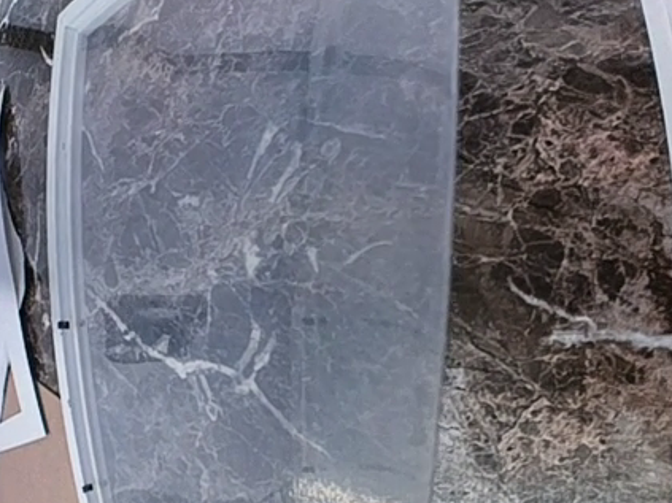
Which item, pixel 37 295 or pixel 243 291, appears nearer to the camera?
pixel 243 291

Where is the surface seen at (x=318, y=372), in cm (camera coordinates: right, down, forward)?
(-0.6, 4.1, 18.3)

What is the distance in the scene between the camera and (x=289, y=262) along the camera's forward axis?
0.19m

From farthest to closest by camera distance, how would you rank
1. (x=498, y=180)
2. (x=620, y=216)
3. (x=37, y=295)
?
(x=37, y=295), (x=498, y=180), (x=620, y=216)

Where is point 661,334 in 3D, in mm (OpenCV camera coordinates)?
(79, 20, 115)

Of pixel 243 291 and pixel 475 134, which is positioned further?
pixel 243 291

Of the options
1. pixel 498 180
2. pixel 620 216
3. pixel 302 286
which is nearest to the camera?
pixel 620 216

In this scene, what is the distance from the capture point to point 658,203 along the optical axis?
0.12 m

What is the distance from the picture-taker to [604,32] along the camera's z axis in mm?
122

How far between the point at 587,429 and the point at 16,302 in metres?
0.40

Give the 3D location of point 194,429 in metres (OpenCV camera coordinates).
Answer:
(-0.064, 0.079, 0.230)

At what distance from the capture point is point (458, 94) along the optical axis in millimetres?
149

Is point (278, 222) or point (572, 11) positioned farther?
point (278, 222)

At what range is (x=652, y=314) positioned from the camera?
0.381ft

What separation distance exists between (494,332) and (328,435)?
0.07 meters

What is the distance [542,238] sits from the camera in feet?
0.44

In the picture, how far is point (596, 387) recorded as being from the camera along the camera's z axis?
125mm

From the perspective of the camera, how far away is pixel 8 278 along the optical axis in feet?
1.27

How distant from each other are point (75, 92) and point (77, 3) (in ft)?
0.18

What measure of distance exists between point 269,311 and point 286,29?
0.344 feet

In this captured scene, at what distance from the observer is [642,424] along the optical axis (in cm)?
11.7

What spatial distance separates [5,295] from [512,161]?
0.42 m

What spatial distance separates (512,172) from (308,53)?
87 millimetres
